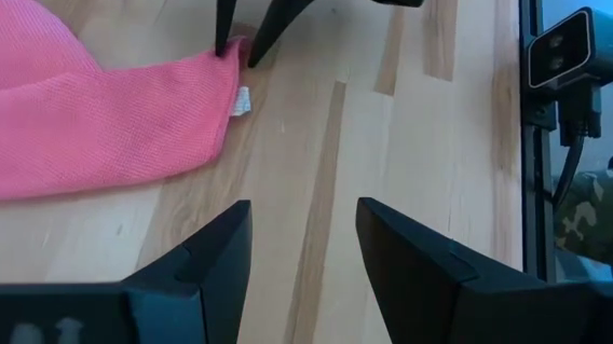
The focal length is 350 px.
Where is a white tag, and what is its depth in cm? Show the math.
Pixel: (243, 101)
Endpoints: (239, 115), (248, 88)
Apparent size = sqrt((248 - 239)**2 + (115 - 88)**2) = 28 px
Actual size ~ 1.9 cm
Distance = focal length * actual size / apparent size = 350 * 1.9 / 28 = 23.8 cm
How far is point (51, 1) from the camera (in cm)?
24.1
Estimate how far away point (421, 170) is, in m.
0.23
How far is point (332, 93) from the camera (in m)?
0.24
